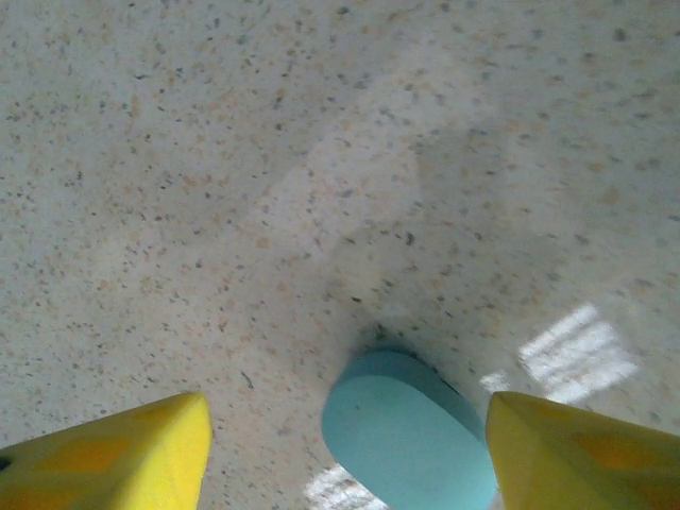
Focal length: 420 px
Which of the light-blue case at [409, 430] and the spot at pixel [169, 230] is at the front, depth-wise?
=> The light-blue case at [409, 430]
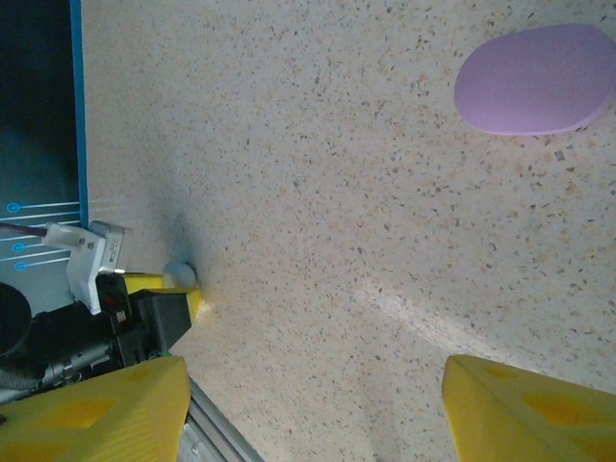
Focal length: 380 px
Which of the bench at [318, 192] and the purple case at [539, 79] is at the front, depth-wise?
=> The purple case
